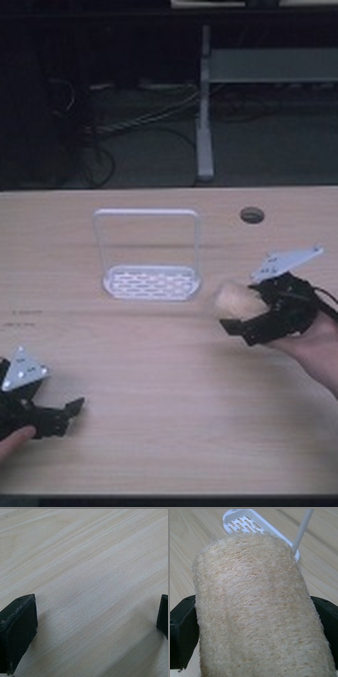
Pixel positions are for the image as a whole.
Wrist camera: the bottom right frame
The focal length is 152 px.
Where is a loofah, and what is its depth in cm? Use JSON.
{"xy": [255, 610], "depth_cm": 6.1}
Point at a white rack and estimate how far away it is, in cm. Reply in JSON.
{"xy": [245, 521], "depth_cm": 29.0}
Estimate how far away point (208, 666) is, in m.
0.064
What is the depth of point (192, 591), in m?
0.216
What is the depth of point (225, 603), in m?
0.065
